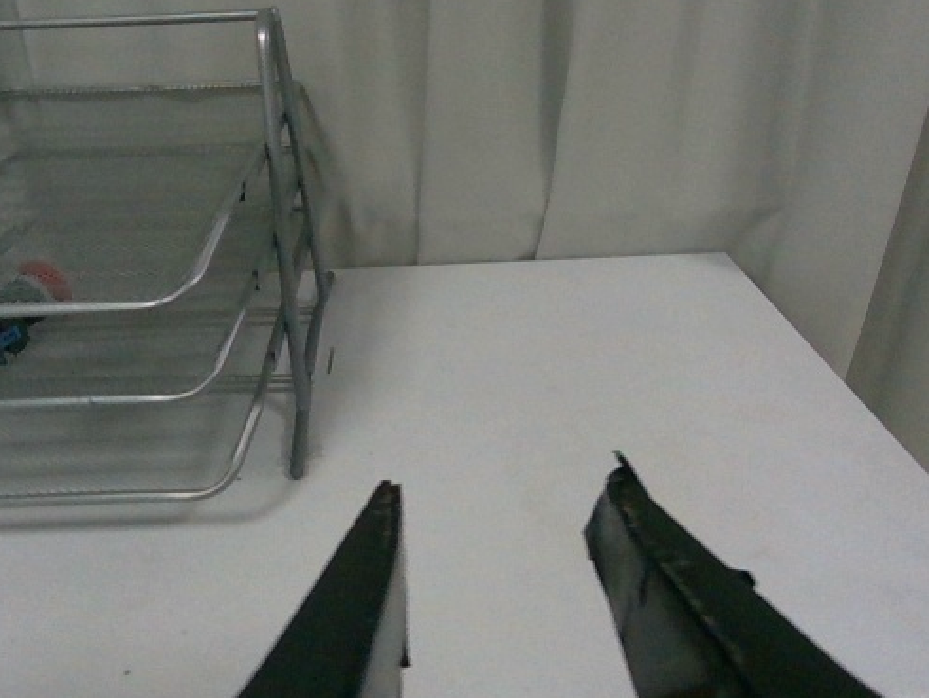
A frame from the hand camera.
Estimate the left/right move needed to align the gripper with the rack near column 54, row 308. Answer in a sentence.
To be in line with the rack, the fingertips should slide 18.1 centimetres to the left.
I'd like the distance from the camera to the rack. Answer in a sentence.
The range from the camera to the rack is 36.6 centimetres.
